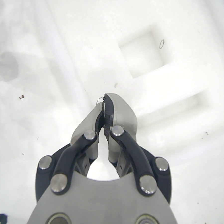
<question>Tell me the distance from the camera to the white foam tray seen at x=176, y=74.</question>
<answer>~5.5 inches</answer>
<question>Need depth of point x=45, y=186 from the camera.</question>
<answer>~2.5 inches</answer>
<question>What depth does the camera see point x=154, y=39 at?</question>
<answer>~5.3 inches</answer>
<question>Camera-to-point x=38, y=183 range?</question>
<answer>~2.5 inches</answer>
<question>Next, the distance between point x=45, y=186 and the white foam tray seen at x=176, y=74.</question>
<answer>~6.3 inches</answer>
